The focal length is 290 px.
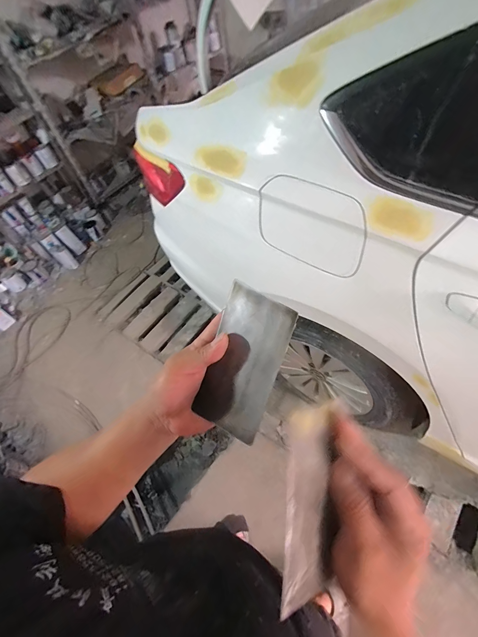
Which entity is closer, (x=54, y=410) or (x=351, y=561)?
(x=351, y=561)

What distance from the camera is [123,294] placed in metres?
1.928

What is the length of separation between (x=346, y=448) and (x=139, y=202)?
8.778 ft

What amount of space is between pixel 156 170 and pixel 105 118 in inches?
71.49

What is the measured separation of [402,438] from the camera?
1.179 m

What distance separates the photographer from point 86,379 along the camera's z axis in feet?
5.658

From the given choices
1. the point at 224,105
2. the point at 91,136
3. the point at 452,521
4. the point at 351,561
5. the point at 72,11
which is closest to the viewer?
the point at 351,561

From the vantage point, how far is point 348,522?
205 mm

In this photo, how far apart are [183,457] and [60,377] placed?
34.45 inches

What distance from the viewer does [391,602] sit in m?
0.189

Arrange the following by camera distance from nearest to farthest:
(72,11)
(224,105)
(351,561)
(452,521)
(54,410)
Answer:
1. (351,561)
2. (224,105)
3. (452,521)
4. (54,410)
5. (72,11)

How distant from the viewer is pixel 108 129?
7.580 feet

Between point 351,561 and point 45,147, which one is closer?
point 351,561

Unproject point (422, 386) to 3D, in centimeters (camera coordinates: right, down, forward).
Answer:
(45.9, 17.0, 72.0)

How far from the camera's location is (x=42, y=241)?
6.529 ft

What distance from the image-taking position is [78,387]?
1.704 m

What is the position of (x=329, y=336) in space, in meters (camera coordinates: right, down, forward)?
(0.280, 0.056, 0.894)

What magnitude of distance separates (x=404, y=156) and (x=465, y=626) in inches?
55.43

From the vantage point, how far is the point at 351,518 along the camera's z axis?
0.672 ft

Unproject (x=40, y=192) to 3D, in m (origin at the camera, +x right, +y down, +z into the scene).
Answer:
(-1.446, -0.920, 2.101)

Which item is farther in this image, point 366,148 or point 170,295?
point 170,295

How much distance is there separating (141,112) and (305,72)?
2.129ft

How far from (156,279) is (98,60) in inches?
64.95
